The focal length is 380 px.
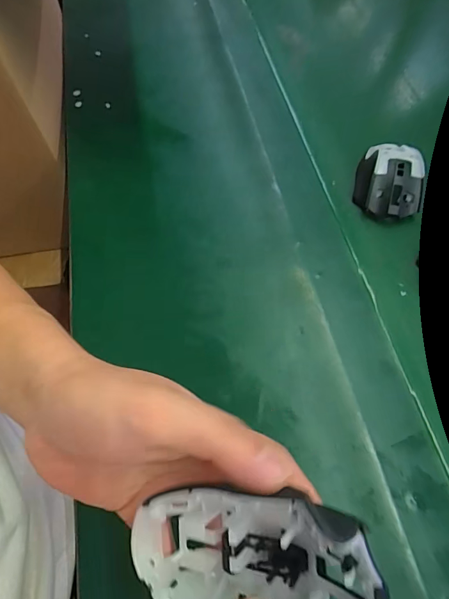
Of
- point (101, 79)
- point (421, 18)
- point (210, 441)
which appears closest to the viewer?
point (210, 441)

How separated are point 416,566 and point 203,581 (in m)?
0.179

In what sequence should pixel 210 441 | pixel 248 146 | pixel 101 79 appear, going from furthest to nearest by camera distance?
pixel 101 79 > pixel 248 146 > pixel 210 441

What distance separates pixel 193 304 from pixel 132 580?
28.9cm

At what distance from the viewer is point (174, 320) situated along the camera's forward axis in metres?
0.388

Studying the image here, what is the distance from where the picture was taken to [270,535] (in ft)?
0.616

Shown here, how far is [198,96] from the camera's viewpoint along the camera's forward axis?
1.776ft

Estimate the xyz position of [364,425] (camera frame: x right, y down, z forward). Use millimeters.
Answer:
(118, 106, 323)

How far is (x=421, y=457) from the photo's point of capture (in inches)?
12.20

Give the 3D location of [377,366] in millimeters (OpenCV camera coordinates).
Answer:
(140, 61, 350)

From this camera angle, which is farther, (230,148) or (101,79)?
(101,79)

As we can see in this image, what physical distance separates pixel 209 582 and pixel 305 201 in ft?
1.199

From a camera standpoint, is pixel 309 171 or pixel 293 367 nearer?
pixel 293 367

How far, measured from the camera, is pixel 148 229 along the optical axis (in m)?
0.457

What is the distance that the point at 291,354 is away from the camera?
1.167 feet

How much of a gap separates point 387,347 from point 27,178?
0.492 metres

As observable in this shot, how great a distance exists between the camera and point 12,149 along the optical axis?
48.1 cm

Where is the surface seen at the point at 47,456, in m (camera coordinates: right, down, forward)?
(-0.092, 0.081, 0.199)

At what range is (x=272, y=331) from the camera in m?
0.366

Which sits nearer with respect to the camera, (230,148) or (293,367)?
(293,367)

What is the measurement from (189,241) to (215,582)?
318 mm

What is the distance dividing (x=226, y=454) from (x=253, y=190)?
13.52 inches

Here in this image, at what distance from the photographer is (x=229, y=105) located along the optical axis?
1.688ft
